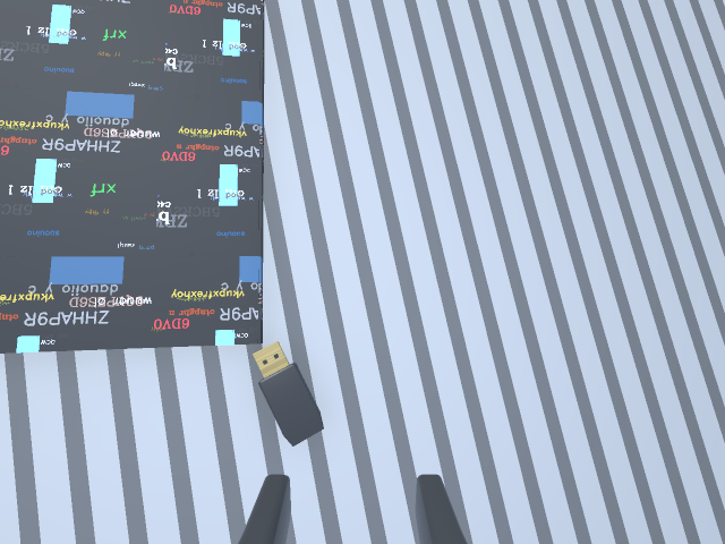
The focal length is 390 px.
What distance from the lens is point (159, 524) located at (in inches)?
6.28

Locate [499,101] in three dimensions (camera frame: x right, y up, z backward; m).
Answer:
(0.076, 0.096, -0.216)

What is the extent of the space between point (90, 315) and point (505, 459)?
0.196 metres

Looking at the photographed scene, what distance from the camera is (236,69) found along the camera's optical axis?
0.186 meters

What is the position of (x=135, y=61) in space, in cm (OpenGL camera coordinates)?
(-10.6, 9.8, -18.0)

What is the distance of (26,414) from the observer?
15.9 cm

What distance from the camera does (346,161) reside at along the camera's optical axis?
7.76 inches

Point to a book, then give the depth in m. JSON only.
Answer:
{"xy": [130, 173], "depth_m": 0.171}

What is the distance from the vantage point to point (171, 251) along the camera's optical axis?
168mm

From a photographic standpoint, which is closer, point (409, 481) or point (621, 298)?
point (409, 481)

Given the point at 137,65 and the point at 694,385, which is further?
the point at 694,385

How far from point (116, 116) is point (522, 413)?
236 millimetres

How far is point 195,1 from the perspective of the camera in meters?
0.189

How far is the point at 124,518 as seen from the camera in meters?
0.158

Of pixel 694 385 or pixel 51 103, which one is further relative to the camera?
pixel 694 385

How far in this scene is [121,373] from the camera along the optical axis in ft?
0.546

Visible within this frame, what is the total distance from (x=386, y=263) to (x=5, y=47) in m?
0.197

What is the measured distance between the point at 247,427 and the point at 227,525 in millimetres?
39

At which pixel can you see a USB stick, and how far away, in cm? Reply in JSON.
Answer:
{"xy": [288, 394], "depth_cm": 16.6}
